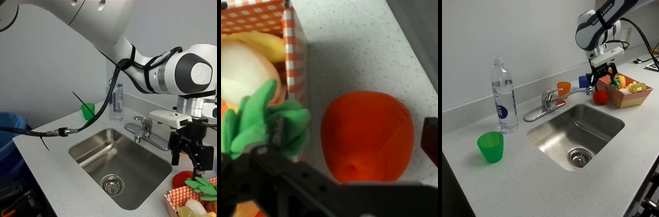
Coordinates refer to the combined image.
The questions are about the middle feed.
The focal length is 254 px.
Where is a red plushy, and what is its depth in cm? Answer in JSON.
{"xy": [366, 137], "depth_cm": 17.8}
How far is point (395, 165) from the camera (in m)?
0.187
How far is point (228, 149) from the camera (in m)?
0.145
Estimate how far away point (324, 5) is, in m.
0.252
